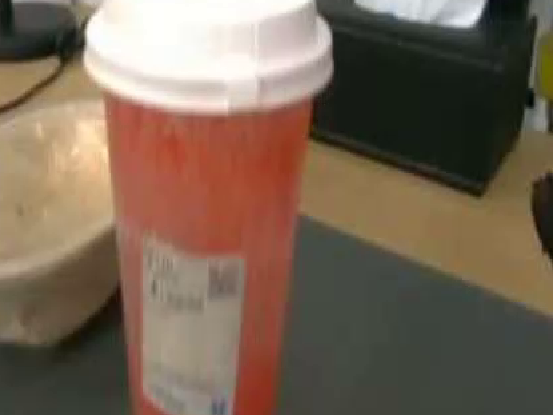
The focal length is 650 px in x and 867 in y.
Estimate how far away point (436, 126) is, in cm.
55.7
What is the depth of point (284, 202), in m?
0.229
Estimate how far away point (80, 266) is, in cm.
36.7
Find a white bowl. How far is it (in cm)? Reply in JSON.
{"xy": [17, 275], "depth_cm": 33.0}
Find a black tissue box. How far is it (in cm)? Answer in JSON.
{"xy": [427, 99], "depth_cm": 55.6}
